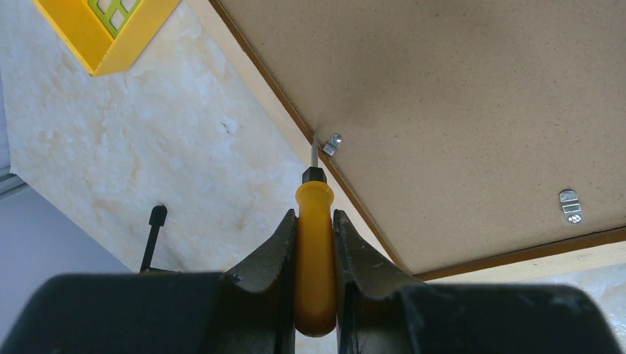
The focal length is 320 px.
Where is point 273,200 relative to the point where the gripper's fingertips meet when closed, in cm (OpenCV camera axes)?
(-3.8, 0.1, 12.5)

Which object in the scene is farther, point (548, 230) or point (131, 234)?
point (131, 234)

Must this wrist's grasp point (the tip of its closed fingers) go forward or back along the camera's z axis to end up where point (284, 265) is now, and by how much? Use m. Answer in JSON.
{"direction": "back", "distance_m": 0.059}

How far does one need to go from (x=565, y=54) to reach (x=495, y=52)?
0.029 meters

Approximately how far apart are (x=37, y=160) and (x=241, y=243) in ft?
1.016

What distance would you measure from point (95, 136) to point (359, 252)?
344mm

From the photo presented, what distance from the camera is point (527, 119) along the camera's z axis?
16.2 centimetres

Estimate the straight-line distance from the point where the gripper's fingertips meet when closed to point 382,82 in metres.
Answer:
0.089

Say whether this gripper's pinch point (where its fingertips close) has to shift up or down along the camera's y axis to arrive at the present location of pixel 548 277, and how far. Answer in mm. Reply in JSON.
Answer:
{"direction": "down", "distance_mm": 47}

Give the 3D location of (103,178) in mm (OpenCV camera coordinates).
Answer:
(-247, 1, 363)

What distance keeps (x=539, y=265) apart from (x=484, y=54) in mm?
134

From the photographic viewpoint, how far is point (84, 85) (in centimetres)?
29.9

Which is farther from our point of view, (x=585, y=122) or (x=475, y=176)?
(x=475, y=176)

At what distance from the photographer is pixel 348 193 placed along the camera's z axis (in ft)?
0.750

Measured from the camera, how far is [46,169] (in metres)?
0.408

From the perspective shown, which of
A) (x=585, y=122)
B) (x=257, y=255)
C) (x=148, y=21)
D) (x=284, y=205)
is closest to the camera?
(x=257, y=255)

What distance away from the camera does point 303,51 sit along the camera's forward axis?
19.6 cm

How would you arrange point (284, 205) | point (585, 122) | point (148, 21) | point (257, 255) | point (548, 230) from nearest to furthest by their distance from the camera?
point (257, 255), point (585, 122), point (548, 230), point (148, 21), point (284, 205)

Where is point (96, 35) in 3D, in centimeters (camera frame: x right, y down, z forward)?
(-17.2, -10.9, 24.4)

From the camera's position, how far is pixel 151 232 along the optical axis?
13.12 inches

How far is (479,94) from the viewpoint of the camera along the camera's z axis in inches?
6.51

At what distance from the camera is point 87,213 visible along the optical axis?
0.423 m

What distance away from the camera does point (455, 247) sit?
0.709 feet

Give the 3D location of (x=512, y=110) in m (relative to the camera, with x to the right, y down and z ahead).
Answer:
(0.100, -0.034, 0.163)

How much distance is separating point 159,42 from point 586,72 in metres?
0.268

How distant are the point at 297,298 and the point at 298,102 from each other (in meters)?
0.144

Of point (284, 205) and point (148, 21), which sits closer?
point (148, 21)
